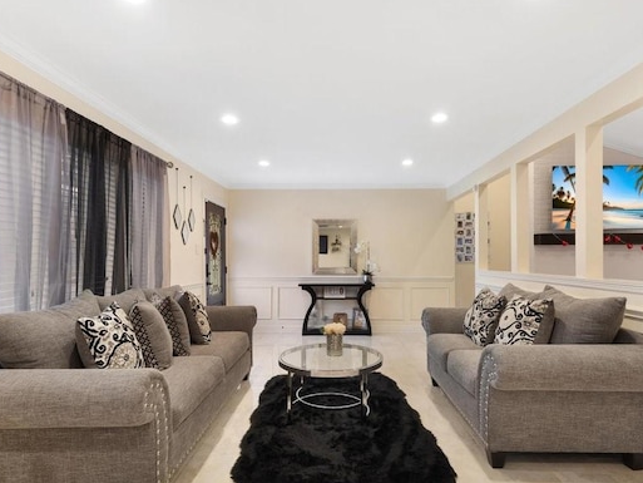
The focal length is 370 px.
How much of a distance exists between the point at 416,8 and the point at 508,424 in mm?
2246

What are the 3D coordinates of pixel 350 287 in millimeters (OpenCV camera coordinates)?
(457, 738, 5831)

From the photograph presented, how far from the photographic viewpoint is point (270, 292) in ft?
20.3

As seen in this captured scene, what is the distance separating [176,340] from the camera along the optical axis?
2.73 meters

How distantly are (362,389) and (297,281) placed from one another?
3458mm

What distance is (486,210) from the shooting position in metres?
4.77

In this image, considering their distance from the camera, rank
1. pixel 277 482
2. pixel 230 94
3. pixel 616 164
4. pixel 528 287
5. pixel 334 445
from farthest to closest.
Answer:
1. pixel 616 164
2. pixel 528 287
3. pixel 230 94
4. pixel 334 445
5. pixel 277 482

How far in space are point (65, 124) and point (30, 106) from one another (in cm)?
27

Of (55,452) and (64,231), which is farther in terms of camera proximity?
(64,231)

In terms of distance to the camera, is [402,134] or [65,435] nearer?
[65,435]

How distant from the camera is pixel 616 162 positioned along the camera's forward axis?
4.57 m

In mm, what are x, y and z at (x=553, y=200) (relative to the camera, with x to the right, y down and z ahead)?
(2780, -493, 4430)

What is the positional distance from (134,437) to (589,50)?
320cm

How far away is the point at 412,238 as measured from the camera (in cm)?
617

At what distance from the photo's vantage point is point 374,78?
2.55 meters

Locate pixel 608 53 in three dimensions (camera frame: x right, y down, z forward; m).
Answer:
(1.72, -1.13, 2.24)

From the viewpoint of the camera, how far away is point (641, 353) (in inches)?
77.8

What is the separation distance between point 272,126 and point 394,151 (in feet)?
5.04

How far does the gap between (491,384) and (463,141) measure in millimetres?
2735

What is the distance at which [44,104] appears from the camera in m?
2.32

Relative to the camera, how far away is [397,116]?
127 inches

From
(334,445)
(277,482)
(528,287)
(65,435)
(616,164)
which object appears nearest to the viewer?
(65,435)

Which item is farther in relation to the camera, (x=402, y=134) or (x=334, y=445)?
(x=402, y=134)
